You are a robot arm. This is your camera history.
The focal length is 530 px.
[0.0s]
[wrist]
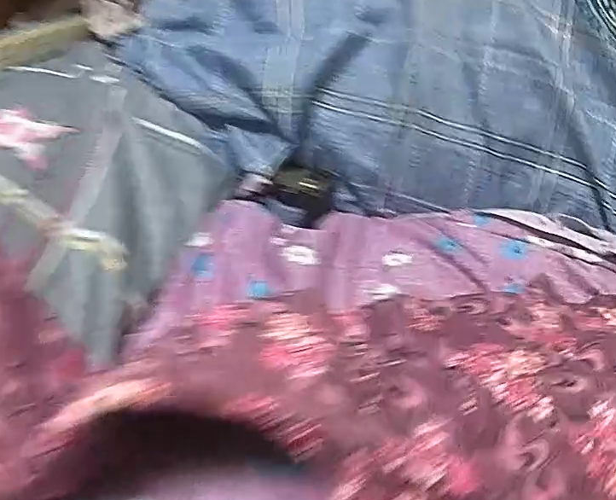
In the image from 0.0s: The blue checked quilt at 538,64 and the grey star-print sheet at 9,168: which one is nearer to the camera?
The grey star-print sheet.
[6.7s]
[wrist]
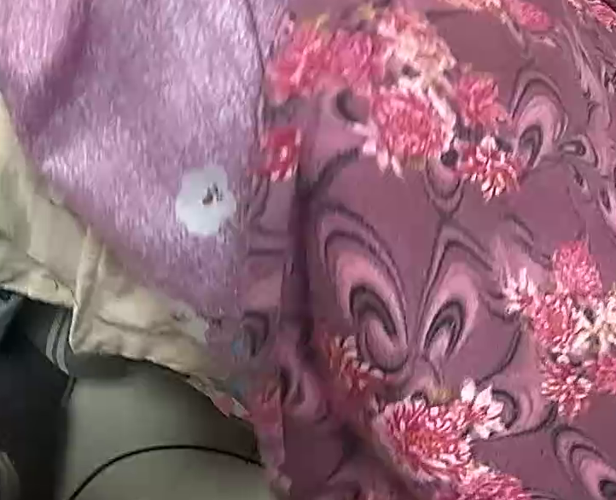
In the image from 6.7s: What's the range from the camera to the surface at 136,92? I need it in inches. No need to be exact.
Approx. 5 in.
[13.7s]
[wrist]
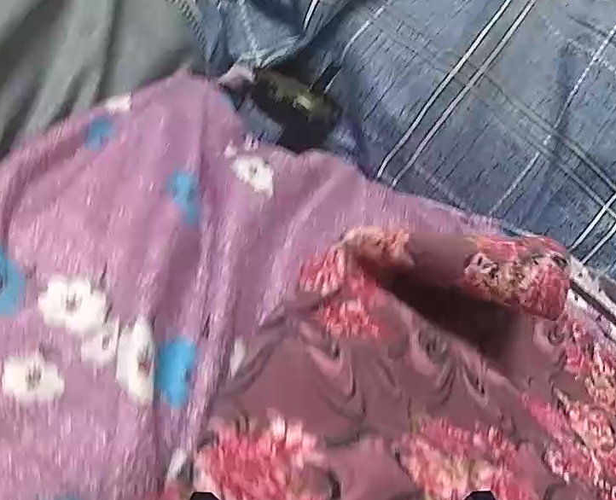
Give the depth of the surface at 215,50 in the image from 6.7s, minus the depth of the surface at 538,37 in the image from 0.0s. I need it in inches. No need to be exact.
-13 in.
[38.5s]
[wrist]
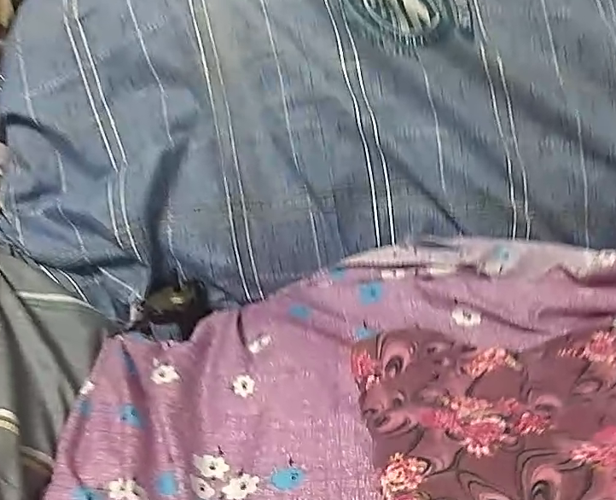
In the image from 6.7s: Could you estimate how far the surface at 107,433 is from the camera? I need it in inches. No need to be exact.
Approx. 18 in.
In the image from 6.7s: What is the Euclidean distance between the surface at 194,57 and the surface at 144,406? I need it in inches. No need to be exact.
Approx. 17 in.
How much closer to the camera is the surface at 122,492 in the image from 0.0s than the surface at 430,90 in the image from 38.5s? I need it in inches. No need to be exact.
10 in.
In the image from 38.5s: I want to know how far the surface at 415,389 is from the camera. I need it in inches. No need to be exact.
Approx. 12 in.
